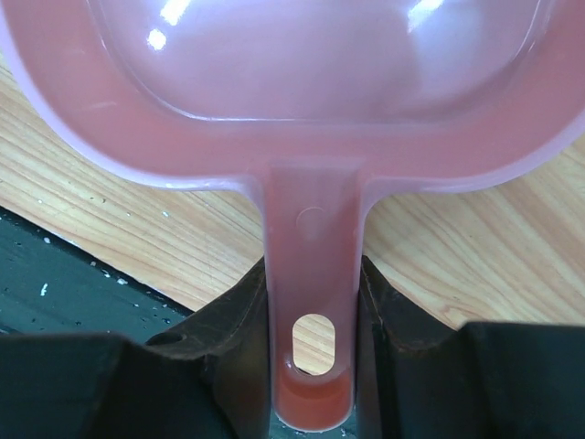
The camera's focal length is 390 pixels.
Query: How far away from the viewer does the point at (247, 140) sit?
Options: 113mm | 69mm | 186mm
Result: 113mm
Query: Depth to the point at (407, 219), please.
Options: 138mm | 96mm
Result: 138mm
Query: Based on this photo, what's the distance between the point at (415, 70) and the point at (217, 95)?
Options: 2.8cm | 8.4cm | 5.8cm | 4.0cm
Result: 5.8cm
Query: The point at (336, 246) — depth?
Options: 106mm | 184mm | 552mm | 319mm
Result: 106mm
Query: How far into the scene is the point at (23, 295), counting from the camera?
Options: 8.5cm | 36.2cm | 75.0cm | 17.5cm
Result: 17.5cm
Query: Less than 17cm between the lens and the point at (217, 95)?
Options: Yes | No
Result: Yes
